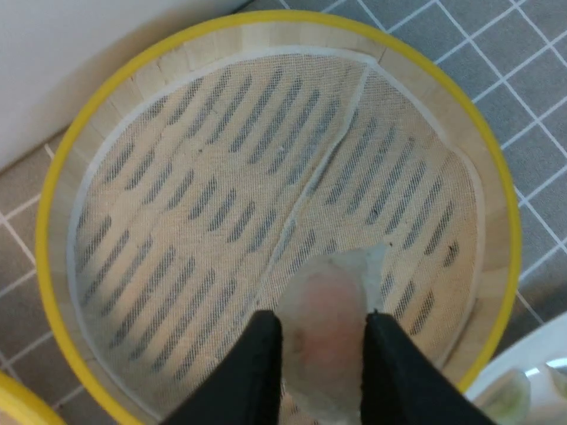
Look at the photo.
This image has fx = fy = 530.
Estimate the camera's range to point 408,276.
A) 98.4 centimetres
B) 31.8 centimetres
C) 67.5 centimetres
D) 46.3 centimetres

B

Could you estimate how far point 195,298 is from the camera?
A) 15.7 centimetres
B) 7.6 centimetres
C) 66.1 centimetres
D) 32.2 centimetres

D

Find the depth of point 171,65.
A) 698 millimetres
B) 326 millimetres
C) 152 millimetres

B

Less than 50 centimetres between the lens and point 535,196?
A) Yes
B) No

A

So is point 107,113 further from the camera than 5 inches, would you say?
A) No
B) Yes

B

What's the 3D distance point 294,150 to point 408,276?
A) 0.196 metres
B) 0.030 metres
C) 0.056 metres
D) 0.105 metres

D

